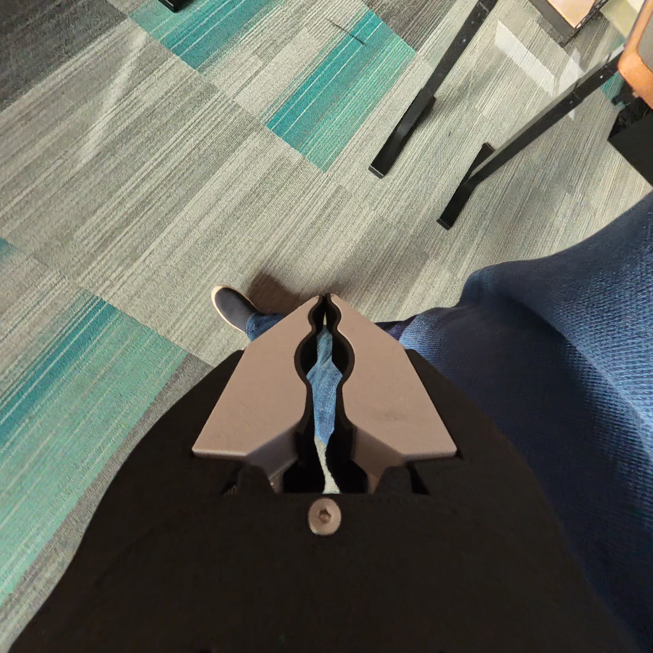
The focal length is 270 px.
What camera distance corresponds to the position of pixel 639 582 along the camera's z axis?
9.9 cm

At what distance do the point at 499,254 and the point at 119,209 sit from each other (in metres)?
1.638

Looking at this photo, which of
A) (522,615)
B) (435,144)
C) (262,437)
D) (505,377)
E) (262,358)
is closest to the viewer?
(522,615)

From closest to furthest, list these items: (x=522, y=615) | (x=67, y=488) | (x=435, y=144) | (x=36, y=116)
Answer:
1. (x=522, y=615)
2. (x=67, y=488)
3. (x=36, y=116)
4. (x=435, y=144)

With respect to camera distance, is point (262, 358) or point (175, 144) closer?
point (262, 358)

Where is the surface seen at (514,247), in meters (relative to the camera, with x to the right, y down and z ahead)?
(0.966, -0.408, 1.408)

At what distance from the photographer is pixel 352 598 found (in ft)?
0.133

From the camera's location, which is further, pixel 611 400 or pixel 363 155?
pixel 363 155

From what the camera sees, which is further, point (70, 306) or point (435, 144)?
point (435, 144)

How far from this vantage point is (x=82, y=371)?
85.3 centimetres

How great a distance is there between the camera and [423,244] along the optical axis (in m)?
1.259

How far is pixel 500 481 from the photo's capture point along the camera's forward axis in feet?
0.190

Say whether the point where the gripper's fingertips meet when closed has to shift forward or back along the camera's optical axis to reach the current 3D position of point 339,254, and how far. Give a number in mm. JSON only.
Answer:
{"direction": "forward", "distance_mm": 990}

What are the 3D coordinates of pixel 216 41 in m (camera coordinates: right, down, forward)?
(-0.446, -1.159, 1.114)

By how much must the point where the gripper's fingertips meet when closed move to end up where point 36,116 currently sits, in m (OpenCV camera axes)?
(-0.964, -0.683, 0.758)

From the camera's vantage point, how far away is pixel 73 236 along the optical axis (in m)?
0.894

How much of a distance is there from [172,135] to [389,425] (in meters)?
1.339

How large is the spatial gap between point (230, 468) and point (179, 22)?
66.76 inches

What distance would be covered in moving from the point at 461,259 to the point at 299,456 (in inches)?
56.54

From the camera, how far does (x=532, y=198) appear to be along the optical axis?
58.61 inches

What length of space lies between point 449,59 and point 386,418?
136.1cm

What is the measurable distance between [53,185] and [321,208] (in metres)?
0.910

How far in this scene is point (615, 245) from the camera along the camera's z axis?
5.00 inches

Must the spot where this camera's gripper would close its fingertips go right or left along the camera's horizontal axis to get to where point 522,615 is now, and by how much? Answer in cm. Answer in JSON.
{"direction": "right", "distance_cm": 2.8}

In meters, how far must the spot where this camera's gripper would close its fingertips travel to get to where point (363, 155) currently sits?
1.331

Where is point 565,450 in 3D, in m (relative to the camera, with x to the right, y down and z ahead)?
(0.111, 0.058, 0.128)

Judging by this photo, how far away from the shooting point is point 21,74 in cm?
91.4
